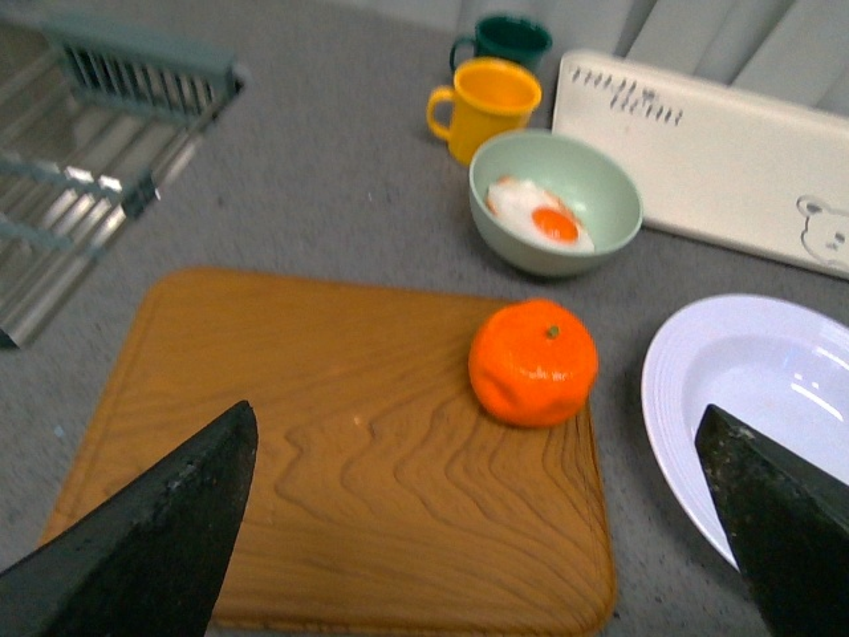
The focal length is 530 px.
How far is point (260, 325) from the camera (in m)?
0.350
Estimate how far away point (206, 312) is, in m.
0.352
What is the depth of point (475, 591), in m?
0.273
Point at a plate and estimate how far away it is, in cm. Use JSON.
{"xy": [770, 398], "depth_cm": 37.8}
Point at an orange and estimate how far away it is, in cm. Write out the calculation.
Position in the image: (532, 360)
Edge pixels: (468, 363), (598, 363)
Span in the image = 598 - 468 = 130 px
True span ~ 7.5 cm
Depth = focal length * true span / span in the image = 530 * 7.5 / 130 = 30.6 cm
